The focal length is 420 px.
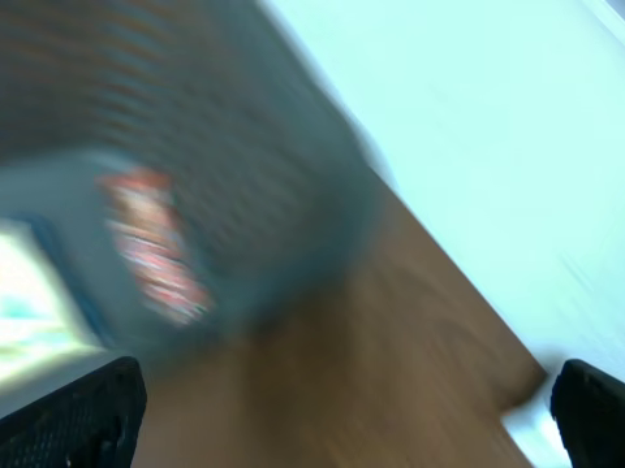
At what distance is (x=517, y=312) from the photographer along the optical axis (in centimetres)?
58.8

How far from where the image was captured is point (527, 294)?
22.10 inches

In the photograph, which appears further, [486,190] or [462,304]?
[462,304]

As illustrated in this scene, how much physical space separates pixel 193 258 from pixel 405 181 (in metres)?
0.32

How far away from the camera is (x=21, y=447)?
0.07 meters

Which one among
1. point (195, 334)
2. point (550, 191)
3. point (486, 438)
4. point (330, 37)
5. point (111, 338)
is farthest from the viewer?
point (330, 37)

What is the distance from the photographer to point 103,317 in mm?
388

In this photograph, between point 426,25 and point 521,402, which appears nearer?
point 426,25

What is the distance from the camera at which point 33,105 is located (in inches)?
15.39

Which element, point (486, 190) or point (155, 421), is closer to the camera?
point (155, 421)

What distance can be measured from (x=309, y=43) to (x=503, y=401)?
1.855 feet

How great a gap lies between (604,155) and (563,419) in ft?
1.43

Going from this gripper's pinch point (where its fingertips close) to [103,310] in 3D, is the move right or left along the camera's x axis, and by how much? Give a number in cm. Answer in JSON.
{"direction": "left", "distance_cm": 19.2}

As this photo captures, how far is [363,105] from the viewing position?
1.941ft

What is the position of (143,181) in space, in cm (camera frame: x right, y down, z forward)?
(-17.6, -5.5, 45.9)

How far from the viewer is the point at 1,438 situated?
0.06 m

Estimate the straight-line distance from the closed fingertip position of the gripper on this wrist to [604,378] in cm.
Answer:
5.3

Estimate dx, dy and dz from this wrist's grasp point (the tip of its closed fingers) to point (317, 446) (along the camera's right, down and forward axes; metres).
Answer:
(-0.002, 0.186, 0.340)

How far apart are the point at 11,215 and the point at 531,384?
2.154 ft

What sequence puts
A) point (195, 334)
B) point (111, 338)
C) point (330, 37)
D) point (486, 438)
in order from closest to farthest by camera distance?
point (111, 338) < point (195, 334) < point (486, 438) < point (330, 37)

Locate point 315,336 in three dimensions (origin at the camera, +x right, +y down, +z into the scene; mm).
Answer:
(5, 118, 490)

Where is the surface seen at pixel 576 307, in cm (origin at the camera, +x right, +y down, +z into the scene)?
(34.3, 9.6, 52.1)

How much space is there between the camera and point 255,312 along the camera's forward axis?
47.5 cm

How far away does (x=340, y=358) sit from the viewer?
491 millimetres

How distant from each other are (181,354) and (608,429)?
40.6 cm

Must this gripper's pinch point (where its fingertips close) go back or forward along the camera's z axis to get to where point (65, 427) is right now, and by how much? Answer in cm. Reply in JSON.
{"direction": "back", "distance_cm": 1.9}

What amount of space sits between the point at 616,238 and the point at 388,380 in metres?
0.31
